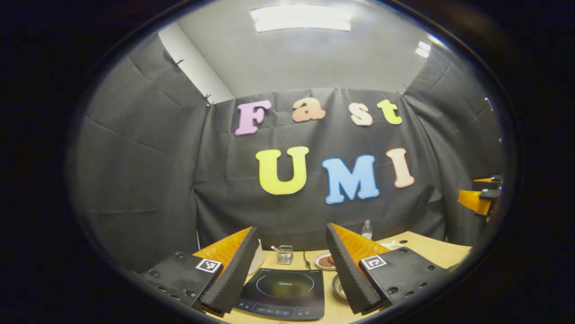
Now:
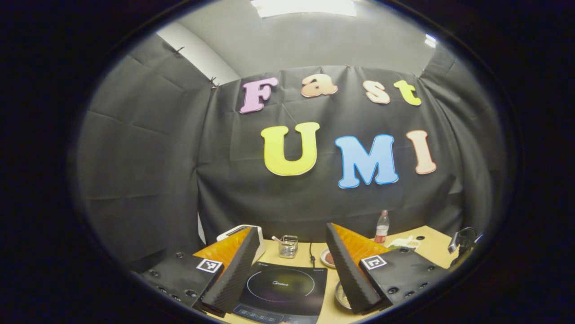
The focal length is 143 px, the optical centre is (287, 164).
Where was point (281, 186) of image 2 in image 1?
[275, 203]
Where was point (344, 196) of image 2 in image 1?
[331, 210]
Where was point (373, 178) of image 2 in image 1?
[356, 194]
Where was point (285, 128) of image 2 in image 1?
[278, 152]
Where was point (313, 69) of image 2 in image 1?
[304, 92]
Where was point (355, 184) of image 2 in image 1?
[340, 200]
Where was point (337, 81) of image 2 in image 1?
[325, 105]
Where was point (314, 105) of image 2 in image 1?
[304, 130]
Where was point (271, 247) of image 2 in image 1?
[269, 256]
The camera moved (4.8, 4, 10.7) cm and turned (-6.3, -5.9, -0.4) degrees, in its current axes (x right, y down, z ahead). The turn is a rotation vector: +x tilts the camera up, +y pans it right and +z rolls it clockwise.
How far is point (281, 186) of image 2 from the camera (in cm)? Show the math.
In image 1: (275, 203)
Lens distortion: too large to triangulate
Depth ≈ 77.8 cm
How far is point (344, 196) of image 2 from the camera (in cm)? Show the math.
In image 1: (331, 210)
Lens distortion: too large to triangulate
Depth ≈ 70.8 cm
